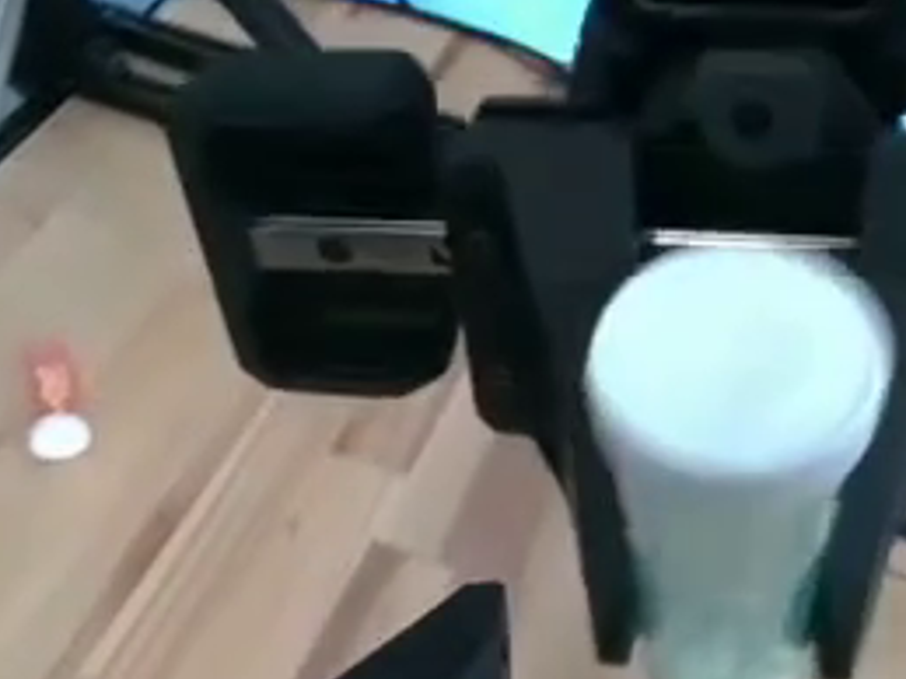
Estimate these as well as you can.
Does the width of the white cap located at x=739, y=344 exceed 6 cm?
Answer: No.
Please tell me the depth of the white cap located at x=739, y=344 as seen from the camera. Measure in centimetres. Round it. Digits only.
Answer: 10
